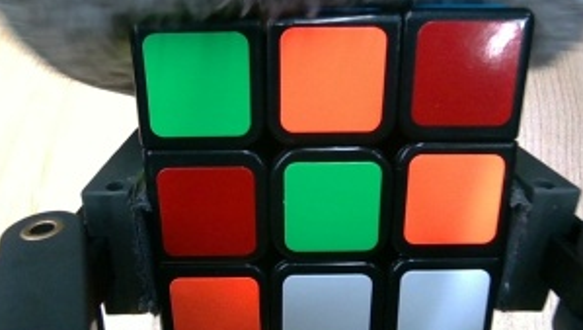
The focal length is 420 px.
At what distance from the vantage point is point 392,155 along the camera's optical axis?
65 mm

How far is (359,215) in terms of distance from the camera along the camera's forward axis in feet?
0.219

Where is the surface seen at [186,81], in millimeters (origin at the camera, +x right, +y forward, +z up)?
(-16, 62, 12)

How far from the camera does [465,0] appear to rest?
0.205 ft

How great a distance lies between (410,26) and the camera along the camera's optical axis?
0.060 meters

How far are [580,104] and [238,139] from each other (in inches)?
6.71

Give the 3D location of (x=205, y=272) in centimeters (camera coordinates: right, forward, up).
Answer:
(-1.4, 6.9, -1.8)

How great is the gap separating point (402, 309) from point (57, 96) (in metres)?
0.217

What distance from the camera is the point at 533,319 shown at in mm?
144

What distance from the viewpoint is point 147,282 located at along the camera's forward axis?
69 millimetres

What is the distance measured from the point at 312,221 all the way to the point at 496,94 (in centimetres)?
3.3

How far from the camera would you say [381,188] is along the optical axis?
2.56 inches

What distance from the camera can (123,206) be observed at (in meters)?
0.063

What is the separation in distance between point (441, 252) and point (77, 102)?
0.207 m

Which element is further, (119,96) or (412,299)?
(119,96)

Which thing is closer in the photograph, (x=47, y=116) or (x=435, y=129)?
(x=435, y=129)

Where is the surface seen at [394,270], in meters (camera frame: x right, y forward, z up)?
(0.017, 0.069, -0.017)

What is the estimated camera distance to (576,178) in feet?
0.533

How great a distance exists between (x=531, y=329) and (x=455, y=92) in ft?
0.386

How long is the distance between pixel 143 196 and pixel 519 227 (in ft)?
0.191
